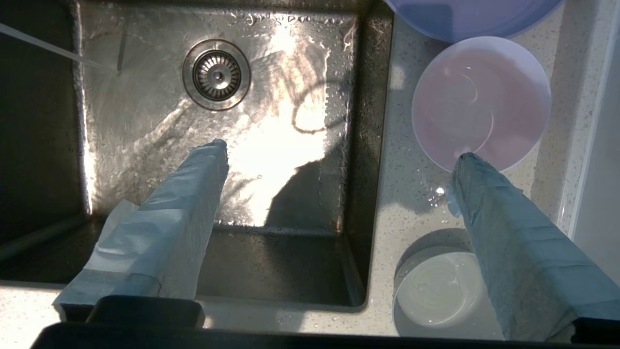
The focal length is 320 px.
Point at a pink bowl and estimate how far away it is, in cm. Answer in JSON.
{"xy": [481, 108], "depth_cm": 31.1}
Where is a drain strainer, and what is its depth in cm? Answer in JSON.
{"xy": [216, 68], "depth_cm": 53.9}
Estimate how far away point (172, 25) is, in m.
0.53
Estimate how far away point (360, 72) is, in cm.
49.7
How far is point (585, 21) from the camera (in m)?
0.27
